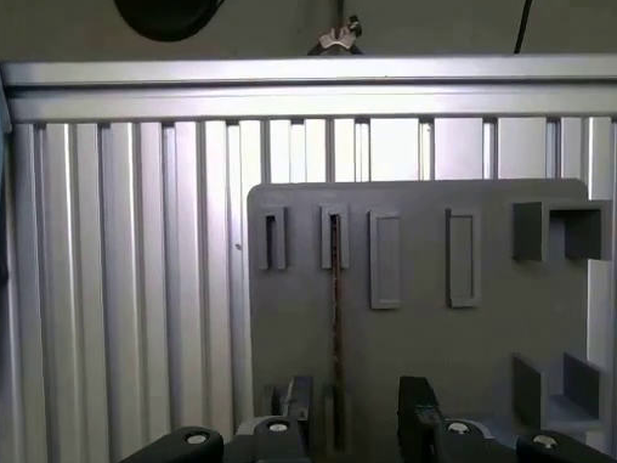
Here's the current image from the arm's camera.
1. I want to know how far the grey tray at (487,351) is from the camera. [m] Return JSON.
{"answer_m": 0.289}
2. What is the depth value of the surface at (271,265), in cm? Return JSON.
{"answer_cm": 28.5}
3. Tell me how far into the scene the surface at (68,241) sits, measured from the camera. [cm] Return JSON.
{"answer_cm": 29.9}
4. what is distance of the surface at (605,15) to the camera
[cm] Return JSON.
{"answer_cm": 107.5}
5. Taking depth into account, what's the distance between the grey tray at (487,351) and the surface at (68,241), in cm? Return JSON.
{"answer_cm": 26.8}
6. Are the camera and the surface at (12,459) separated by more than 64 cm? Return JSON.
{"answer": false}
